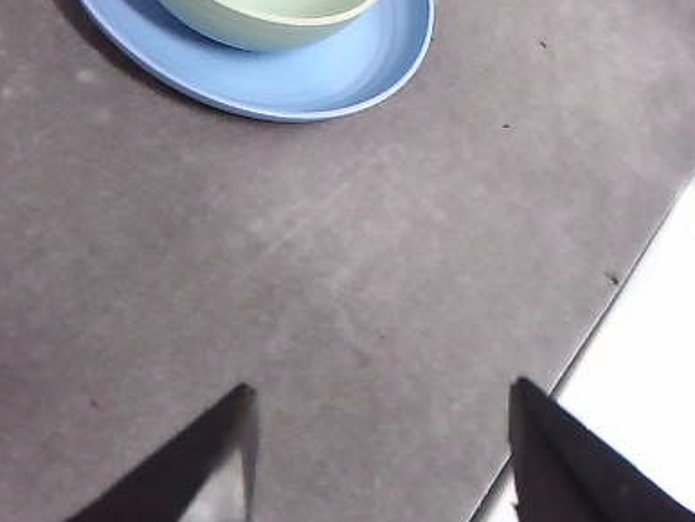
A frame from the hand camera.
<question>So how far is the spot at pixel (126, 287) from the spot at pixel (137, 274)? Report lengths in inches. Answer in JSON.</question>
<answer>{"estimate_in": 0.3}</answer>
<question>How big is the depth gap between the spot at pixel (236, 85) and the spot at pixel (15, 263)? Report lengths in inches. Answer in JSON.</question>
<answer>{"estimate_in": 2.8}</answer>
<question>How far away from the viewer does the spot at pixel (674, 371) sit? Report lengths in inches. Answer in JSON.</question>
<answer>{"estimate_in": 17.4}</answer>
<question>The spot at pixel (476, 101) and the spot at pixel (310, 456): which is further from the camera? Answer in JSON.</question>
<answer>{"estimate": "spot at pixel (476, 101)"}</answer>
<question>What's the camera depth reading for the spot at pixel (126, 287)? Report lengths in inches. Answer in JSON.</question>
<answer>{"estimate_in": 13.5}</answer>
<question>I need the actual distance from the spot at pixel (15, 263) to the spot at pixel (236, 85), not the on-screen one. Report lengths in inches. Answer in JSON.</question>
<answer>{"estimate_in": 5.3}</answer>
